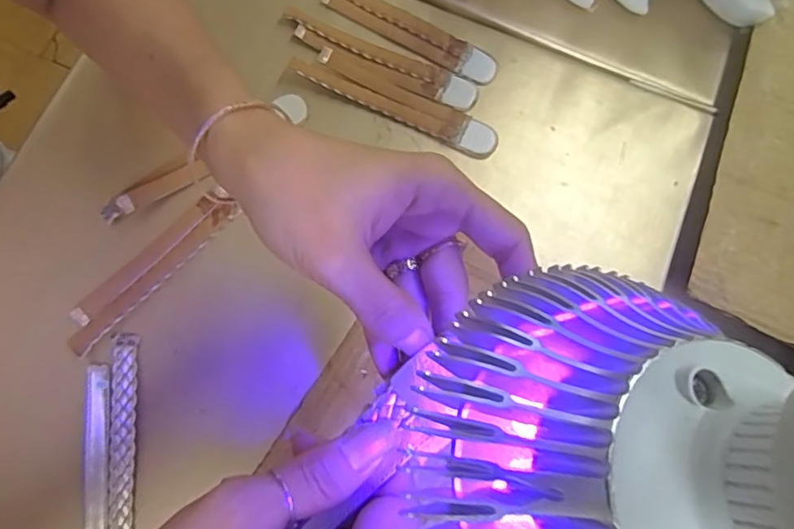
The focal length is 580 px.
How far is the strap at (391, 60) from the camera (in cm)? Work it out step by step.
Endpoints: (283, 18), (477, 95)
Actual size ≈ 15.2 cm
Size in pixels = √((477 - 283)² + (95 - 18)²) = 209 px
Distance from the camera = focal length · actual size / size in pixels = 580 · 15.2 / 209 = 42.2 cm
